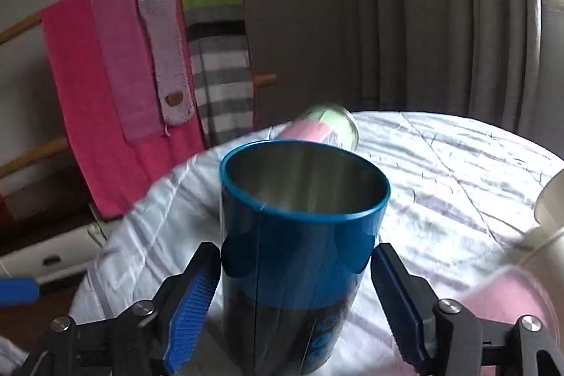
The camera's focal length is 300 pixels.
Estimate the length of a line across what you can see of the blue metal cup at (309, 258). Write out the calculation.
Real size ≈ 5.5 cm
Endpoints: (222, 261), (370, 256)
Apparent size = √((370 − 222)² + (261 − 256)²) = 148 px
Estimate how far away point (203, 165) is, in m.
0.353
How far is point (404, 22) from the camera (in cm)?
92.4
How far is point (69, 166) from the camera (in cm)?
108.7
